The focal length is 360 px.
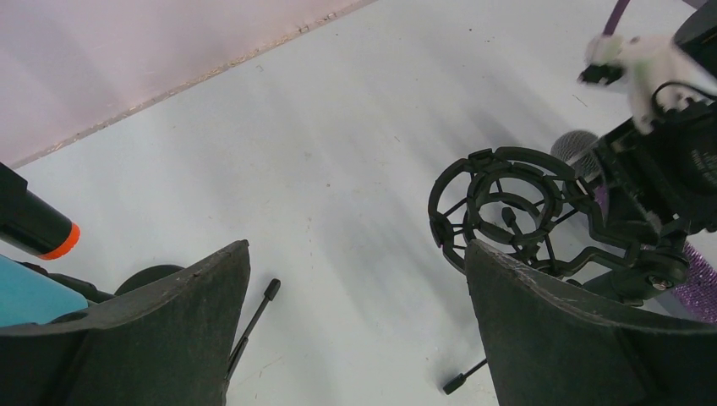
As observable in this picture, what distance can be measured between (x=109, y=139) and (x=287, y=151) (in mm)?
252

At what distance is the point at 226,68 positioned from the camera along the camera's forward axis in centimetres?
54.9

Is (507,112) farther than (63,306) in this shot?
Yes

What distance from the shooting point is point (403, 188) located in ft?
1.404

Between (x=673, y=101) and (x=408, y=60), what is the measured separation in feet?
1.084

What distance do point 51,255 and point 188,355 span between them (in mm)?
243

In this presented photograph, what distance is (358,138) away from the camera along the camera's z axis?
462 mm

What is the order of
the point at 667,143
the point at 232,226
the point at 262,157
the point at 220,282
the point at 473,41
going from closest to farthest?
1. the point at 220,282
2. the point at 667,143
3. the point at 232,226
4. the point at 262,157
5. the point at 473,41

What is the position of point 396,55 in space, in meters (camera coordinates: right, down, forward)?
(0.051, -0.211, 0.518)

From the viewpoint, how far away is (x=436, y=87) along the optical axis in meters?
0.488

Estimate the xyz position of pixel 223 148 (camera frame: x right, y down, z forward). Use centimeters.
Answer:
(-17.8, -7.1, 47.0)

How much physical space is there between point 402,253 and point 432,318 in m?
0.074

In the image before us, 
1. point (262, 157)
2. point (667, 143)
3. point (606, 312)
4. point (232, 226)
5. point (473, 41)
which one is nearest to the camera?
point (606, 312)

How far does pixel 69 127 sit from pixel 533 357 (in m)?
0.628

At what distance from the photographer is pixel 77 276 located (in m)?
0.410

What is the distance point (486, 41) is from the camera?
51.7 cm

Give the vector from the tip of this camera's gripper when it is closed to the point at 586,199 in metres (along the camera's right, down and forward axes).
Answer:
(0.136, -0.022, 0.066)

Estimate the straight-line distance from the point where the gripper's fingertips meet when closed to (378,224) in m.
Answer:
0.263

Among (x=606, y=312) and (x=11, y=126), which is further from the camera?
(x=11, y=126)

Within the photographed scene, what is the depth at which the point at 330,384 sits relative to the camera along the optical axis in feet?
1.135

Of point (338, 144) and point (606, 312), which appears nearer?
point (606, 312)

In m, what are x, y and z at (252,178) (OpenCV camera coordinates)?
(-0.134, -0.031, 0.448)

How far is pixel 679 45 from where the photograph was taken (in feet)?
0.662

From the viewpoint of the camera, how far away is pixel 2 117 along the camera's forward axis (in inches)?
17.69

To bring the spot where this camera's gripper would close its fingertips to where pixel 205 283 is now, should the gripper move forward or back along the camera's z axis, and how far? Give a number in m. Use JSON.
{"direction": "back", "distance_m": 0.044}

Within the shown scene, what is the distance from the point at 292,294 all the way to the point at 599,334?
13.68 inches

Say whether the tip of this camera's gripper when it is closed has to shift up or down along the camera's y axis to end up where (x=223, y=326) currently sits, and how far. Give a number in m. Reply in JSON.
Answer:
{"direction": "down", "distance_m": 0.021}
